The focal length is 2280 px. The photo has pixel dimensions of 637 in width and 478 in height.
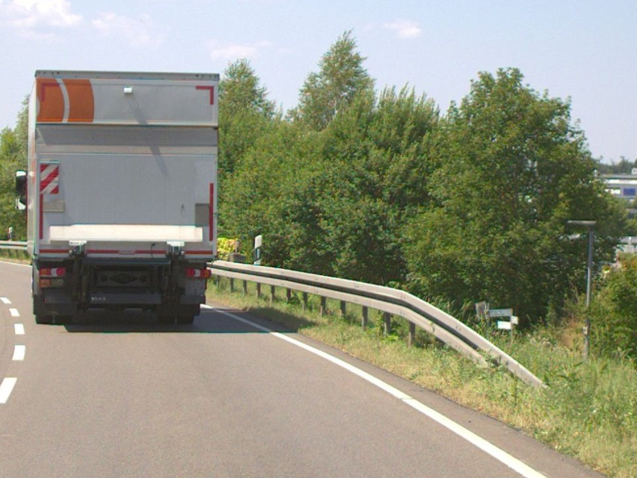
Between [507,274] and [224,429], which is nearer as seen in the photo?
[224,429]

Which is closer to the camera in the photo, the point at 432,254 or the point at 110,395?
the point at 110,395

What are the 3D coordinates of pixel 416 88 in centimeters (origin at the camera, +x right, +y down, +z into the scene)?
(336, -514, 7856)

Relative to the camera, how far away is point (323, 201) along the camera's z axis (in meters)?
77.6

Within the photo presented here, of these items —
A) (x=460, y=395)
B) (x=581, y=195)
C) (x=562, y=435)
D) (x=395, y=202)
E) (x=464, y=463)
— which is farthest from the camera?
(x=395, y=202)

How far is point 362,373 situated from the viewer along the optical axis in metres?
24.3

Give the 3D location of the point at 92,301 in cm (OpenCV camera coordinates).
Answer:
(-308, 85, 3110)

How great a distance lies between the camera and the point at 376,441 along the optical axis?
1667 centimetres

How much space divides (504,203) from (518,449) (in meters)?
51.3

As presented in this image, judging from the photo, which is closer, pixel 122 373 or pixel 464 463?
pixel 464 463

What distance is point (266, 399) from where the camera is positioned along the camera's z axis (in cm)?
2066

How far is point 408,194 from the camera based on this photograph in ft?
248

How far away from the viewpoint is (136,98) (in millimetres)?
30856

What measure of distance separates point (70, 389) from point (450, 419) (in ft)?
14.3

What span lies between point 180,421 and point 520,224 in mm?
49605

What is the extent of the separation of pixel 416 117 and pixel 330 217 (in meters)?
4.45

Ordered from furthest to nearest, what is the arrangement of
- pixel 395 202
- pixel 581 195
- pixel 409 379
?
pixel 395 202 → pixel 581 195 → pixel 409 379

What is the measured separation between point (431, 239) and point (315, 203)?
8424 mm

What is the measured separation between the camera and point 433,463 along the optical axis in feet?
49.6

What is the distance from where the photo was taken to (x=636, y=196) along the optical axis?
228ft

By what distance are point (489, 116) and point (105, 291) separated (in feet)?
128

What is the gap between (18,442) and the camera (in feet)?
53.1

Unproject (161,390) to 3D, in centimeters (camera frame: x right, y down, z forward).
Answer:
(-148, 142, 2150)
